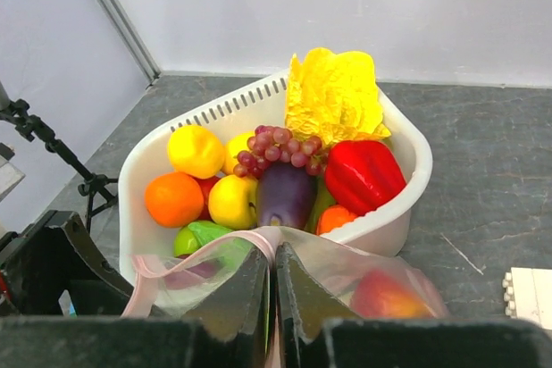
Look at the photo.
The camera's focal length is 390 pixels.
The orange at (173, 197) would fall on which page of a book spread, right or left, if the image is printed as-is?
left
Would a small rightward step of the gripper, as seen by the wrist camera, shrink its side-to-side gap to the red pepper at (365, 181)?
yes
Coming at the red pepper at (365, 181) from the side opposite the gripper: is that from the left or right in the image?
right
